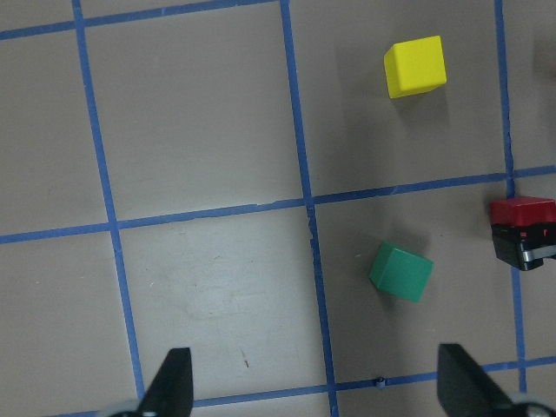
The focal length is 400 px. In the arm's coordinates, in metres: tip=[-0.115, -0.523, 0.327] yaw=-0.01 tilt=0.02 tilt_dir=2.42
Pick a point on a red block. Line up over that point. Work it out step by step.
Red block: pixel (522, 210)
Where the gripper would land: (294, 231)
Offset right in the picture ≈ 0.246 m
Offset up in the picture ≈ 0.028 m
Picture right, in the arm's axes = (cos(yaw), sin(yaw)) = (cos(-0.01), sin(-0.01)) = (1.000, -0.010)
Picture up, in the arm's axes = (-sin(yaw), cos(yaw)) = (0.010, 1.000)
Move = offset right × picture right + offset up × picture up = 0.246 × (1.000, -0.010) + 0.028 × (0.010, 1.000) = (0.246, 0.026) m
New position = tip + move = (-0.115, -0.523) + (0.246, 0.026) = (0.131, -0.497) m
Length of the move = √(0.246² + 0.026²) = 0.247 m
Lined up before moving (within 0.02 m)? 0.247 ≥ 0.02, so no
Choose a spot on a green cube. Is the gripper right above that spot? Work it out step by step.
Green cube: pixel (400, 273)
Where the gripper would land: (294, 231)
Offset right in the picture ≈ 0.118 m
Offset up in the picture ≈ -0.042 m
Picture right, in the arm's axes = (cos(yaw), sin(yaw)) = (cos(-0.01), sin(-0.01)) = (1.000, -0.010)
Picture up, in the arm's axes = (-sin(yaw), cos(yaw)) = (0.010, 1.000)
Move = offset right × picture right + offset up × picture up = 0.118 × (1.000, -0.010) + (-0.042) × (0.010, 1.000) = (0.118, -0.043) m
New position = tip + move = (-0.115, -0.523) + (0.118, -0.043) = (0.003, -0.566) m
Length of the move = √(0.118² + (-0.043)²) = 0.126 m
Lined up (within 0.02 m)? 0.126 ≥ 0.02, so no
